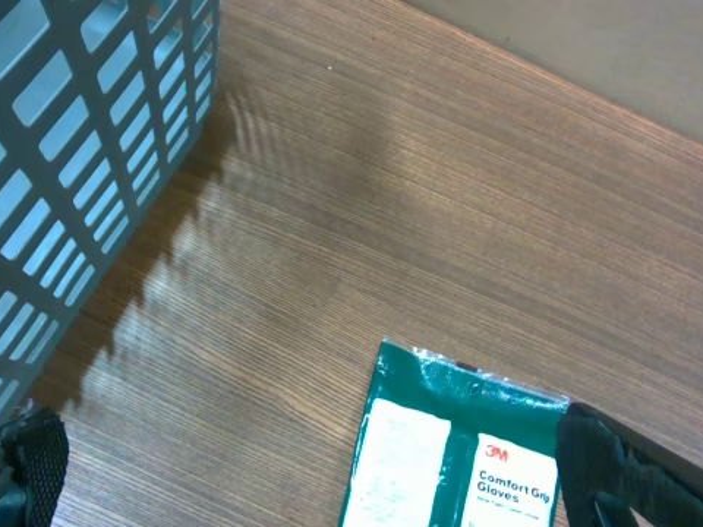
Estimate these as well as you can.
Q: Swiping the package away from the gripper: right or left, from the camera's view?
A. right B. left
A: A
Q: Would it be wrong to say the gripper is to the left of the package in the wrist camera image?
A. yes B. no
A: B
